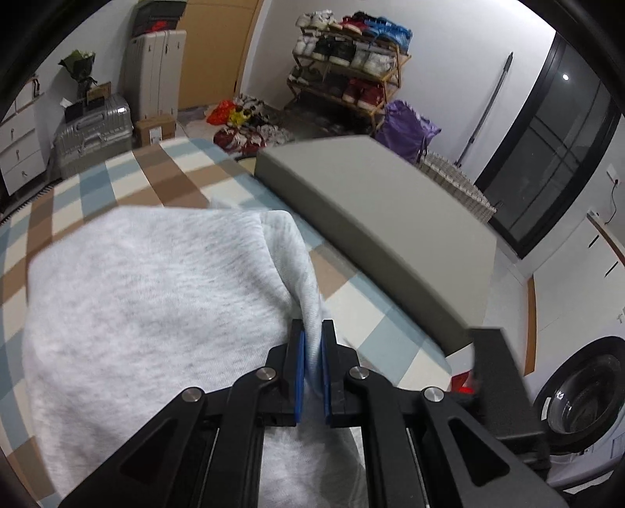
(1) Could you tell me how far apart the grey sweatshirt at (156,297) and the checked bed cover at (180,184) really are?
Solution: approx. 23.9 centimetres
(2) Could you tell me how far apart the grey headboard at (375,219) and pixel (468,197) really are?
Solution: approx. 68.1 centimetres
(3) Could you tell me how far apart pixel (416,366) and pixel (421,347) really are?
Solution: approx. 2.5 centimetres
